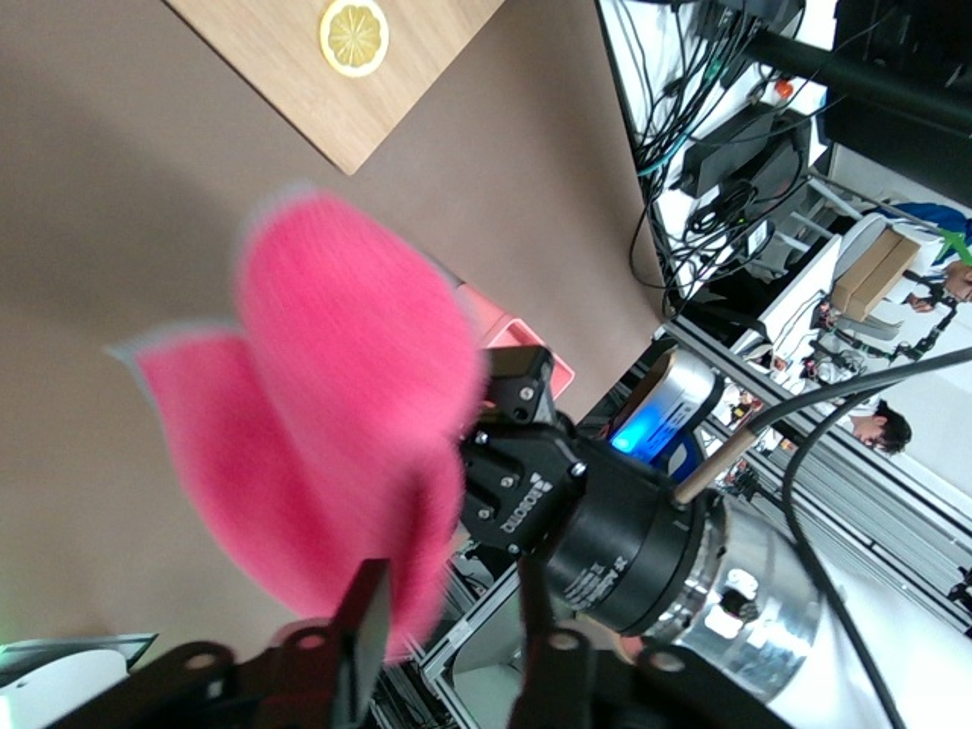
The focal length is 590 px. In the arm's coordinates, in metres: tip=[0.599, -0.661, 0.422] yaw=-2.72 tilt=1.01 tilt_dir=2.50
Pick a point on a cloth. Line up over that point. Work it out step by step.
Cloth: pixel (333, 410)
Going straight down, the gripper lands at: (380, 497)
Gap right in the picture ≈ 0.002 m
Gap up in the picture ≈ 0.018 m
Picture right, in the arm's axes = (cos(yaw), sin(yaw)) = (cos(-2.72), sin(-2.72)) = (-0.912, -0.409)
Picture up, in the arm's axes = (-sin(yaw), cos(yaw)) = (0.409, -0.912)
Move = gap right × picture right + gap up × picture up = 0.002 × (-0.912, -0.409) + 0.018 × (0.409, -0.912) = (0.006, -0.017) m
Goal = tip + move = (0.599, -0.661) + (0.006, -0.017) = (0.605, -0.678) m
Length of the move = √(0.006² + (-0.017)²) = 0.018 m
Lined up to begin with (within 0.02 m)? 0.018 < 0.02, so yes
